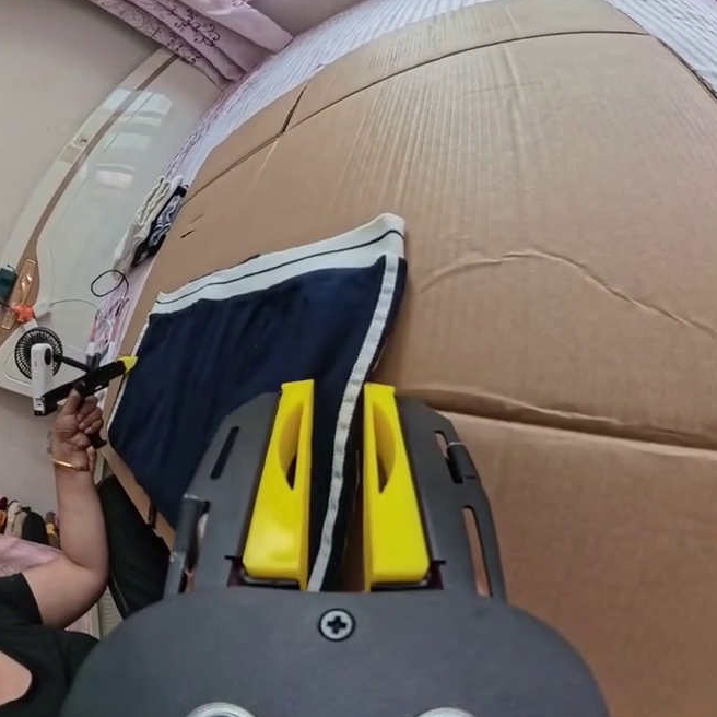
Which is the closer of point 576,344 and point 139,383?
point 576,344

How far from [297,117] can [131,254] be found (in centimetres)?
153.2

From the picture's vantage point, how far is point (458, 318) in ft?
1.197

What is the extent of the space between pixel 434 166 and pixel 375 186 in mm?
121

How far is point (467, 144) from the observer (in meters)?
0.446

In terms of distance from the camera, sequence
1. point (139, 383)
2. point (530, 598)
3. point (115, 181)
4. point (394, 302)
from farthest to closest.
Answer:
point (115, 181) > point (139, 383) > point (394, 302) > point (530, 598)

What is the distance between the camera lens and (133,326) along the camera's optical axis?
1.302 meters

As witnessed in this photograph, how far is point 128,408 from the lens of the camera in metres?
0.892

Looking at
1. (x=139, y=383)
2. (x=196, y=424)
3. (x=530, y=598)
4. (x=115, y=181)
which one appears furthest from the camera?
(x=115, y=181)

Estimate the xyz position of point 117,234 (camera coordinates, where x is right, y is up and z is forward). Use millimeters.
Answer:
(-2165, 1202, 2153)

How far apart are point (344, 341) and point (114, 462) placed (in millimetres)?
1218

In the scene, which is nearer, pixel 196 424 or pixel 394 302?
pixel 394 302

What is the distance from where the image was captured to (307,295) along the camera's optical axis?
1.597 feet

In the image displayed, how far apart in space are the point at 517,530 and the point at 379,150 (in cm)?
70.8

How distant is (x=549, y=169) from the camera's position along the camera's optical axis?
34.5 centimetres

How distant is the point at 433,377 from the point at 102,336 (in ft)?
8.445

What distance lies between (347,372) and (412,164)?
41.0 cm

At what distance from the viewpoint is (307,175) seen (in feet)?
2.376

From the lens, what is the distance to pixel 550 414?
0.273 m

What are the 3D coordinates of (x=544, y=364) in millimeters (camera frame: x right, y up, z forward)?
(196, -2, 290)

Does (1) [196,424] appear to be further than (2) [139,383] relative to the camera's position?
No

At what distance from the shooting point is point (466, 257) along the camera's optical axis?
38.4 cm

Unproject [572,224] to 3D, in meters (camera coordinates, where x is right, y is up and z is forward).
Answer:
(0.262, 0.169, 0.308)
